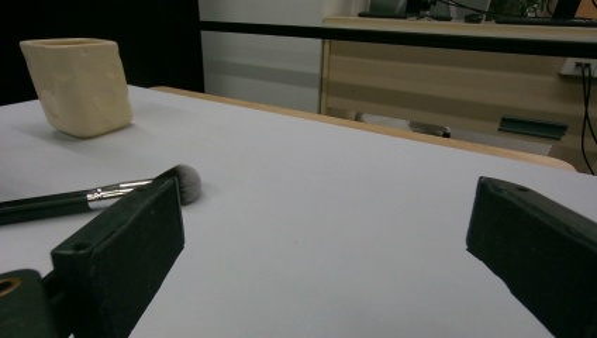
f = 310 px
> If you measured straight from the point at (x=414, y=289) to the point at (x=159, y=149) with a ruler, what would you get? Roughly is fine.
roughly 0.31 metres
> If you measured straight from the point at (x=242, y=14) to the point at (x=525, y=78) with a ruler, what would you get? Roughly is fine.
roughly 1.24 metres
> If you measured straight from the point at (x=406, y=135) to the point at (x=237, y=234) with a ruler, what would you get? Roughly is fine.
roughly 0.34 metres
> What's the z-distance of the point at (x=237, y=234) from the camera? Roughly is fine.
roughly 0.23 metres
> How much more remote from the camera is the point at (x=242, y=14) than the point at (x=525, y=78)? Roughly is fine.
roughly 0.35 metres
